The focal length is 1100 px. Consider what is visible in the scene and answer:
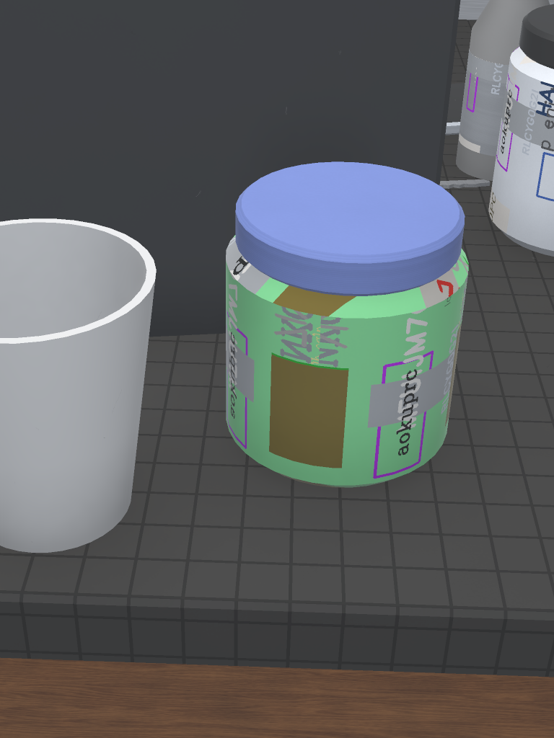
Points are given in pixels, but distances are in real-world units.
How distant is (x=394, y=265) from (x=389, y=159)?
115 mm

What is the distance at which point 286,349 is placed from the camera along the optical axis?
0.364m

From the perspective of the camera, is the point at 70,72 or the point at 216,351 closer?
the point at 70,72

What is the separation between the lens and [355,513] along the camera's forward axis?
0.385 metres

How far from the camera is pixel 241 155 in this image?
0.439 m

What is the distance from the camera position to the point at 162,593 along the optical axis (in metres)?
0.351

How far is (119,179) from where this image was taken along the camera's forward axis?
1.439 feet

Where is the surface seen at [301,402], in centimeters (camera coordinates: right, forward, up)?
(0.8, 37.3, -1.1)

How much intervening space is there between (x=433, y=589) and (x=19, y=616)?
0.133 meters

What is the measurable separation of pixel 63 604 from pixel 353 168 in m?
0.184

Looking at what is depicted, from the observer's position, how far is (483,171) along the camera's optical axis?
630 millimetres

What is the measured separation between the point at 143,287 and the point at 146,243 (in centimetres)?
12.5

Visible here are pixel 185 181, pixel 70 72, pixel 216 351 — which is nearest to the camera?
pixel 70 72

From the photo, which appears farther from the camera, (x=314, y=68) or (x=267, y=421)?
(x=314, y=68)

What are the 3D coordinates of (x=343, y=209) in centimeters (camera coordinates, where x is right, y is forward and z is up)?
(2.3, 37.2, 5.4)

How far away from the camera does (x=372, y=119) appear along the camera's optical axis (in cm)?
43.8

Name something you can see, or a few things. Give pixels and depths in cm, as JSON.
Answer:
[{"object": "jar", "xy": [343, 321], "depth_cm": 35.2}]

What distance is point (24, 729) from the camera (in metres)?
1.349
